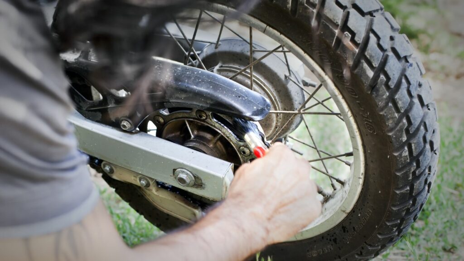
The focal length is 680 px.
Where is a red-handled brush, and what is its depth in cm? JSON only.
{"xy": [250, 136], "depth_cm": 101.9}
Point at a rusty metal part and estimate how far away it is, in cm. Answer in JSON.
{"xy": [201, 134], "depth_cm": 110.3}
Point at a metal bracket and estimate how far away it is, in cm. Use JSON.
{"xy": [153, 156], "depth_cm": 104.9}
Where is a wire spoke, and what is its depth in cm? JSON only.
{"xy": [319, 152], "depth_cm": 126.4}
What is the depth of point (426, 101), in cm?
99.9
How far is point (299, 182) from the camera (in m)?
0.87
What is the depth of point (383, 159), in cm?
101.2
